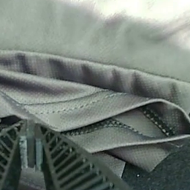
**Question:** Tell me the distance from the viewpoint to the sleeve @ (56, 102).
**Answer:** 0.157 meters

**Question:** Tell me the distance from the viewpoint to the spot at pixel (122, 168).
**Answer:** 0.177 meters

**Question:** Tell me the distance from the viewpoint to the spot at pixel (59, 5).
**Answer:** 0.151 meters

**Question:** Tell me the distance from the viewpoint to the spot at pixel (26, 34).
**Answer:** 0.150 meters

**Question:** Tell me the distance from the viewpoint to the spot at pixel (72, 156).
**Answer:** 0.107 meters

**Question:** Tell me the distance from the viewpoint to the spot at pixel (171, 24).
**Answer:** 0.162 meters

